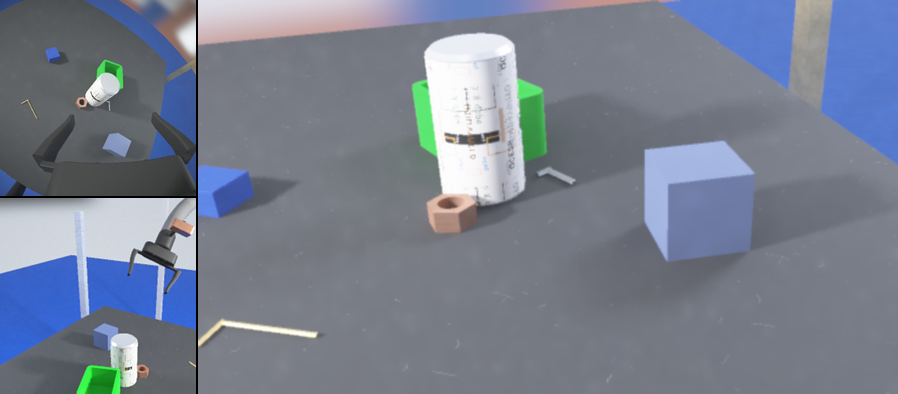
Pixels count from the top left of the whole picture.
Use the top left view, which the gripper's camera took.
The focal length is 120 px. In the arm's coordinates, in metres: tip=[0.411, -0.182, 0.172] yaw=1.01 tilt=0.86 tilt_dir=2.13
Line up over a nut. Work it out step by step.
Nut: at (83, 100)
Spot straight below the gripper: (77, 131)
Gap right in the image ~ 0.015 m
Gap up in the image ~ 0.099 m
Image right, in the arm's axes = (cos(yaw), sin(yaw)) = (cos(1.01), sin(1.01)) = (0.532, 0.847)
Image up, in the arm's axes = (-sin(yaw), cos(yaw)) = (-0.847, 0.532)
Move = gap right * image right + gap up * image up = 0.015 * (0.532, 0.847) + 0.099 * (-0.847, 0.532) = (-0.076, 0.065) m
New position = tip + move = (0.411, -0.182) + (-0.076, 0.065) = (0.335, -0.117) m
Length of the move = sqrt((-0.076)**2 + 0.065**2) = 0.100 m
Lined up already (within 0.02 m)? 0.100 >= 0.02, so no
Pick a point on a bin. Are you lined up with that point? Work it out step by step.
Bin: at (111, 70)
Spot straight below the gripper: (77, 131)
Gap right in the image ~ 0.123 m
Gap up in the image ~ 0.246 m
Image right, in the arm's axes = (cos(yaw), sin(yaw)) = (cos(1.01), sin(1.01)) = (0.532, 0.847)
Image up, in the arm's axes = (-sin(yaw), cos(yaw)) = (-0.847, 0.532)
Move = gap right * image right + gap up * image up = 0.123 * (0.532, 0.847) + 0.246 * (-0.847, 0.532) = (-0.143, 0.235) m
New position = tip + move = (0.411, -0.182) + (-0.143, 0.235) = (0.268, 0.053) m
Length of the move = sqrt((-0.143)**2 + 0.235**2) = 0.275 m
Lined up (within 0.02 m)? 0.275 >= 0.02, so no
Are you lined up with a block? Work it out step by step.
Block: at (117, 145)
Spot straight below the gripper: (77, 131)
Gap right in the image ~ 0.108 m
Gap up in the image ~ -0.043 m
Image right, in the arm's axes = (cos(yaw), sin(yaw)) = (cos(1.01), sin(1.01)) = (0.532, 0.847)
Image up, in the arm's axes = (-sin(yaw), cos(yaw)) = (-0.847, 0.532)
Move = gap right * image right + gap up * image up = 0.108 * (0.532, 0.847) + (-0.043) * (-0.847, 0.532) = (0.094, 0.069) m
New position = tip + move = (0.411, -0.182) + (0.094, 0.069) = (0.505, -0.113) m
Length of the move = sqrt(0.094**2 + 0.069**2) = 0.117 m
Lined up (within 0.02 m)? 0.117 >= 0.02, so no
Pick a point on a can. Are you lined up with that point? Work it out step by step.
Can: at (102, 89)
Spot straight below the gripper: (77, 131)
Gap right in the image ~ 0.034 m
Gap up in the image ~ 0.097 m
Image right, in the arm's axes = (cos(yaw), sin(yaw)) = (cos(1.01), sin(1.01)) = (0.532, 0.847)
Image up, in the arm's axes = (-sin(yaw), cos(yaw)) = (-0.847, 0.532)
Move = gap right * image right + gap up * image up = 0.034 * (0.532, 0.847) + 0.097 * (-0.847, 0.532) = (-0.064, 0.080) m
New position = tip + move = (0.411, -0.182) + (-0.064, 0.080) = (0.347, -0.102) m
Length of the move = sqrt((-0.064)**2 + 0.080**2) = 0.102 m
Lined up (within 0.02 m)? 0.102 >= 0.02, so no
